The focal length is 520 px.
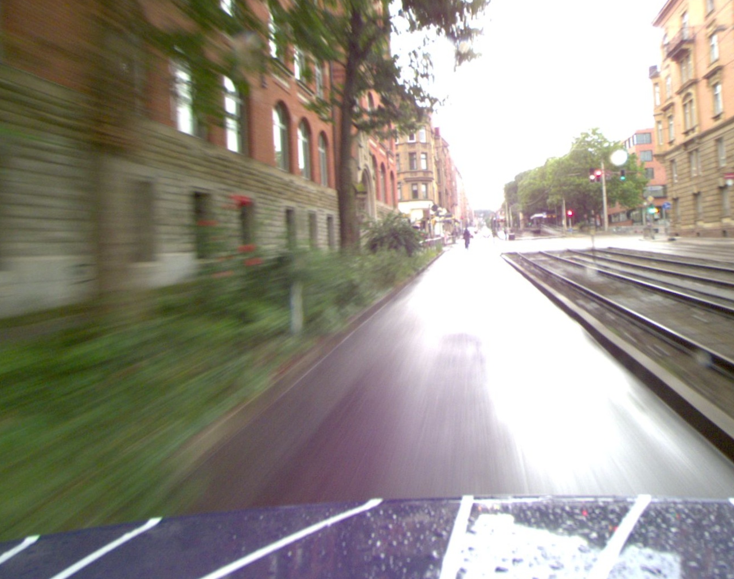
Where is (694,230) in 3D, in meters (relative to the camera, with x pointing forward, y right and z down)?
(37.15, 26.03, -4.55)

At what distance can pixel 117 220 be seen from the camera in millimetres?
5563

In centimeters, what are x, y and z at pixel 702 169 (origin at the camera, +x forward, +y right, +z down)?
(3421, 2499, -879)

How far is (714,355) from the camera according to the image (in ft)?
26.5

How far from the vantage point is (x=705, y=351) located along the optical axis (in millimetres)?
8456

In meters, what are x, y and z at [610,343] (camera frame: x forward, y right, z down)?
(9.41, 4.68, 1.04)

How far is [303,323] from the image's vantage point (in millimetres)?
7494

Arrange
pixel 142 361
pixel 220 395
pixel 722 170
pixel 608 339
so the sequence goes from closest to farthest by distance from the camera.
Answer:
pixel 142 361 → pixel 220 395 → pixel 608 339 → pixel 722 170

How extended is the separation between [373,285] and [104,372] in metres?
6.97

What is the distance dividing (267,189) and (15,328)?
1076cm

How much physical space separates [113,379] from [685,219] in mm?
44336

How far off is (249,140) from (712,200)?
3240cm

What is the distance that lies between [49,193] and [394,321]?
6.51m

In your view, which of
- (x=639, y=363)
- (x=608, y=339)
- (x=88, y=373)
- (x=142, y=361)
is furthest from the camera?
(x=608, y=339)

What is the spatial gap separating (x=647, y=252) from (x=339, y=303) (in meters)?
39.4

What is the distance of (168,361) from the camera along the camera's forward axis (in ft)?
18.9

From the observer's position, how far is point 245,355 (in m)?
5.74

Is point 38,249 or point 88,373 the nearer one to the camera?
point 88,373

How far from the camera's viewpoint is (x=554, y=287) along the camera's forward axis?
21.5 meters

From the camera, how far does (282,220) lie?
20.7 m

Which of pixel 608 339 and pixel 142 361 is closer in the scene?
pixel 142 361

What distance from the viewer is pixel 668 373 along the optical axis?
7.63 m

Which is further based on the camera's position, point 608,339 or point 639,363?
point 608,339
